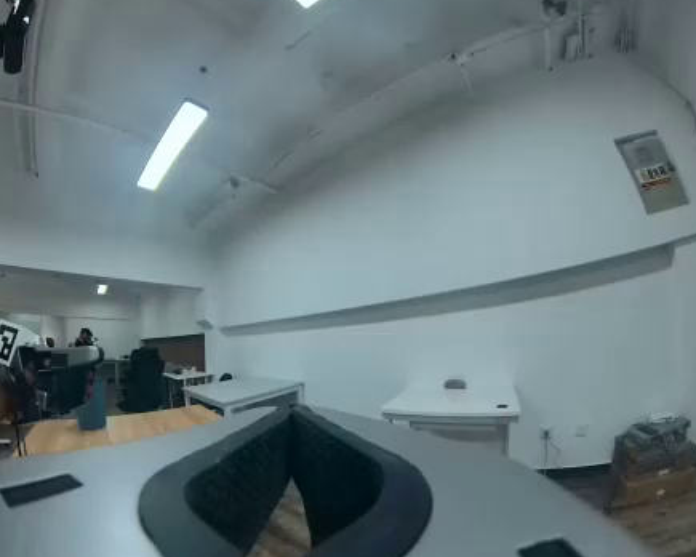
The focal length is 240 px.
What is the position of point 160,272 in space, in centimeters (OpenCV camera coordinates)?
(-283.1, -11.9, 297.7)

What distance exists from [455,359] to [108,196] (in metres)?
4.848

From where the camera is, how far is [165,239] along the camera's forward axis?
3.148 meters

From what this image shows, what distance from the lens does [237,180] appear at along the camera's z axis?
2491 millimetres

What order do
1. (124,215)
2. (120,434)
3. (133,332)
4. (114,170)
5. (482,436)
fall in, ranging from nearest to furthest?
(120,434) → (482,436) → (114,170) → (124,215) → (133,332)

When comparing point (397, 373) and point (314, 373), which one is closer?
point (397, 373)

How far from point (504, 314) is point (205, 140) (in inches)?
135.45

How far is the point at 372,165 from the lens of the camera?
8.000 feet

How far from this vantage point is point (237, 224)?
3.590 metres

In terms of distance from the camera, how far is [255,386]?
2.490m

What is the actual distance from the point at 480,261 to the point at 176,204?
409.2 cm

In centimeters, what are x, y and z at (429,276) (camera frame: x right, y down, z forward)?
(68.1, -2.3, 202.6)

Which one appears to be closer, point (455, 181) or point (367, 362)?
point (455, 181)

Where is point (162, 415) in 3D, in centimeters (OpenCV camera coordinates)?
(-132.7, 102.6, 127.7)

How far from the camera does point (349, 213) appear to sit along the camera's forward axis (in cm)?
251.1

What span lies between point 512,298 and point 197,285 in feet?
13.590

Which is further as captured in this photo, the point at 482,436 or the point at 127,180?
the point at 127,180

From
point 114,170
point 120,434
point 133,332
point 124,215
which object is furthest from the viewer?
point 133,332

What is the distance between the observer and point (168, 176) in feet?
8.369

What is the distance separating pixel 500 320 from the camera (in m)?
1.842

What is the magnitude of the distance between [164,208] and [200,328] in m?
2.446

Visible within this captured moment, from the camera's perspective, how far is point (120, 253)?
249.6 cm

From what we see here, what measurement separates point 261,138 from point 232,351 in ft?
10.529
